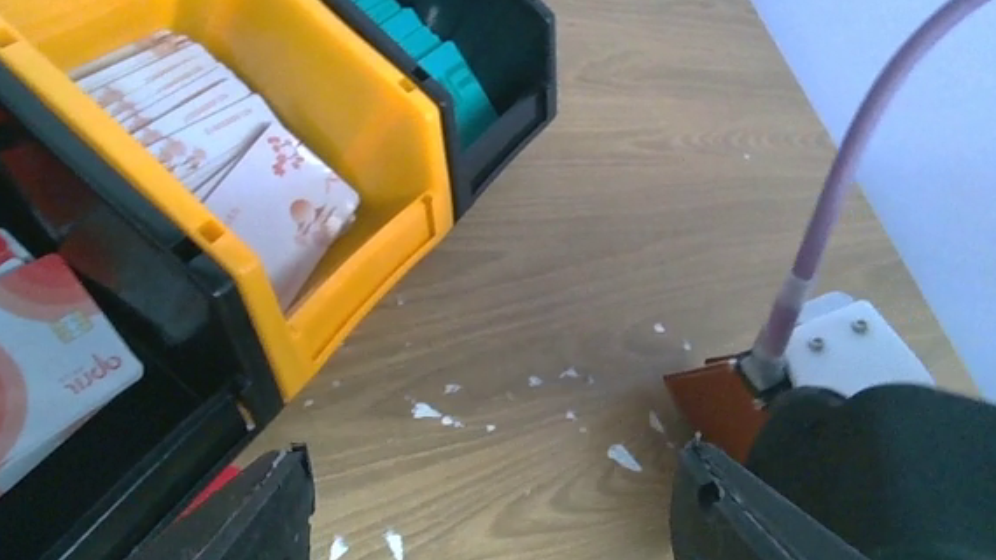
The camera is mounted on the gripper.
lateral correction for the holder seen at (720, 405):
right
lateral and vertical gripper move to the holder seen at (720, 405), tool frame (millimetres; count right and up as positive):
118, -150
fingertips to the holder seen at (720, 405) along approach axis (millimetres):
207
